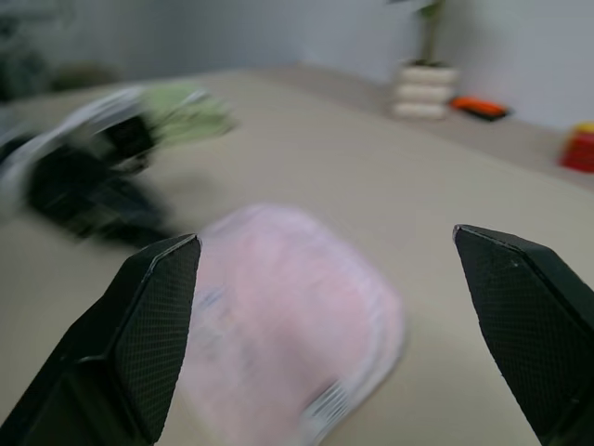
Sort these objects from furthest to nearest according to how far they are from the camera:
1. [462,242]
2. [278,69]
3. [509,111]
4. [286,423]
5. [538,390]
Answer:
[278,69], [509,111], [286,423], [462,242], [538,390]

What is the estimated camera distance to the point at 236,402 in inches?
7.66

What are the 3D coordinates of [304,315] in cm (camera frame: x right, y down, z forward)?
(0.7, 6.0, 23.6)

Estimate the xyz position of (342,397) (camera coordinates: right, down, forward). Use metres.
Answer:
(0.027, 0.095, 0.197)

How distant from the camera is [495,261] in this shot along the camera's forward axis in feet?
0.27

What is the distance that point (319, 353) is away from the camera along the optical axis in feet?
0.71

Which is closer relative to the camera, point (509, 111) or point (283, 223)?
point (283, 223)

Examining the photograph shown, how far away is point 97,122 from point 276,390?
20.3cm

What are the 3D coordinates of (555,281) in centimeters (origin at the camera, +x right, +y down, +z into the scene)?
(4.7, 1.1, 6.5)

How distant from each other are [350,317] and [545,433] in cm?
17.4

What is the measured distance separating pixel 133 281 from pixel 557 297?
76 mm

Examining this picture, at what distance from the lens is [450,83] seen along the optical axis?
0.57 meters

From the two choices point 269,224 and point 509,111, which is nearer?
point 269,224

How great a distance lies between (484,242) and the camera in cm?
8.6

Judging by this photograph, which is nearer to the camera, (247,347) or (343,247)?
(247,347)

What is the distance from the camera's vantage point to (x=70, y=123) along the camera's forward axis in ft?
0.76

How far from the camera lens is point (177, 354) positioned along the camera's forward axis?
8.1 cm

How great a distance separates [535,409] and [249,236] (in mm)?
233

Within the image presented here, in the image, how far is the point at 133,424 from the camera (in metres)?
0.06

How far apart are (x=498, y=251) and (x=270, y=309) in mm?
175

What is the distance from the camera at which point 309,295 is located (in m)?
0.24

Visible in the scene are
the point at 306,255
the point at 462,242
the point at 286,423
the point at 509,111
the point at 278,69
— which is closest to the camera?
the point at 462,242
